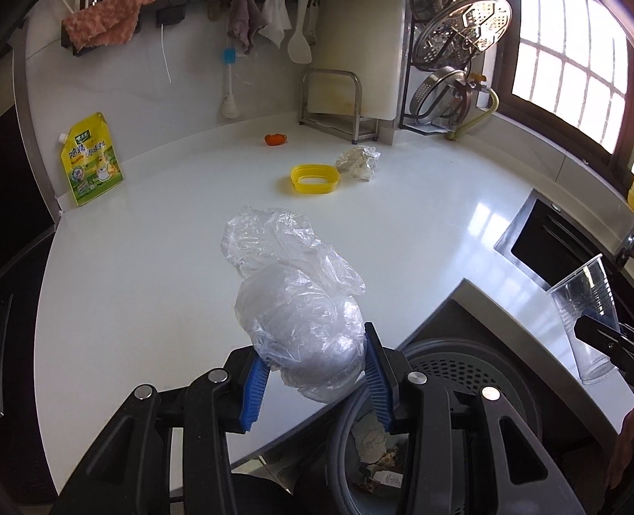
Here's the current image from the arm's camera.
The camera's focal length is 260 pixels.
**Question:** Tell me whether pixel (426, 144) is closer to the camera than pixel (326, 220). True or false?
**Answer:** false

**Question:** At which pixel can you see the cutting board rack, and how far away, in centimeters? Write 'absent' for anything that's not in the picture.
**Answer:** (338, 102), 51.5 centimeters

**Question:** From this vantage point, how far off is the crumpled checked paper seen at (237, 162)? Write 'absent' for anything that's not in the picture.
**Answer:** absent

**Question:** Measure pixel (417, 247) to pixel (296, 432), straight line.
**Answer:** about 23.3 centimeters

